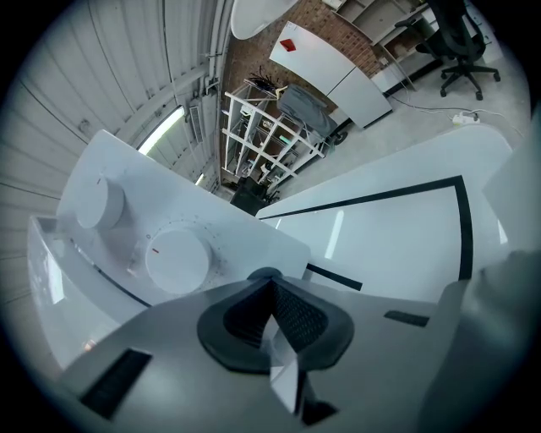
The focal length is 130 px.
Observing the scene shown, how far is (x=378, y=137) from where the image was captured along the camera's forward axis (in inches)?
40.47

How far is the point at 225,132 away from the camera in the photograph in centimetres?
241.9

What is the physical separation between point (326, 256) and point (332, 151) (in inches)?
89.01

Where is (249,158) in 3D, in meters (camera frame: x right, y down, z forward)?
(-0.661, -1.697, 3.638)

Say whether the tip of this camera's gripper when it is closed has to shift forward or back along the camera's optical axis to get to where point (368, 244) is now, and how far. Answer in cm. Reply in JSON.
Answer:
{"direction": "back", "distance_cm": 3.0}

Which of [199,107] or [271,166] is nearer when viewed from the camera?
[199,107]

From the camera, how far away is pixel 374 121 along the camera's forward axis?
1151 mm

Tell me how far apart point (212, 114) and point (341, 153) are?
10.044ft

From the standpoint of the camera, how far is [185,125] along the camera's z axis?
7.238ft

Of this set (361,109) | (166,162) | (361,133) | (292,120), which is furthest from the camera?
(166,162)

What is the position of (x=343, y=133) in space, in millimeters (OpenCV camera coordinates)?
(1187, -1352, 1741)

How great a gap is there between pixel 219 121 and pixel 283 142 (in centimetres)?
189.7

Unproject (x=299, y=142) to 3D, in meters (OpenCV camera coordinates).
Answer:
(0.646, -1.679, 2.700)

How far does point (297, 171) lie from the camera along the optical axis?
9.726 feet

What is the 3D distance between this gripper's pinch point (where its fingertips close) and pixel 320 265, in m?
0.039

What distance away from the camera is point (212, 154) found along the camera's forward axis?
13.821 ft

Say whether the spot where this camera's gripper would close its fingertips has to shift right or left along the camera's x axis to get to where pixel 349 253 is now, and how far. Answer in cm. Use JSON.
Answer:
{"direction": "right", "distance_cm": 5.4}

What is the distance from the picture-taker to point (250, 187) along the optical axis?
339.3 cm

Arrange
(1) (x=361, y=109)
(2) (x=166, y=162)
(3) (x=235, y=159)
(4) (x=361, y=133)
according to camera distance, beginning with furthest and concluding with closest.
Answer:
(3) (x=235, y=159)
(2) (x=166, y=162)
(4) (x=361, y=133)
(1) (x=361, y=109)

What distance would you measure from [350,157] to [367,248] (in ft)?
5.700

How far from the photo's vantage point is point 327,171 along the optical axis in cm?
172.9

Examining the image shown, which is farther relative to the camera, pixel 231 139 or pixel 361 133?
pixel 231 139

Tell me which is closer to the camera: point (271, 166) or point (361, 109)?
point (361, 109)

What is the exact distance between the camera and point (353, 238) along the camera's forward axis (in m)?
0.094

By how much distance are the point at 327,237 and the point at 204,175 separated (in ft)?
15.847

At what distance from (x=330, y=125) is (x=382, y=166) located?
212.1 centimetres

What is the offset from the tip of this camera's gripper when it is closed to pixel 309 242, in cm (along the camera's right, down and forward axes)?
(3.6, -2.2, 3.2)
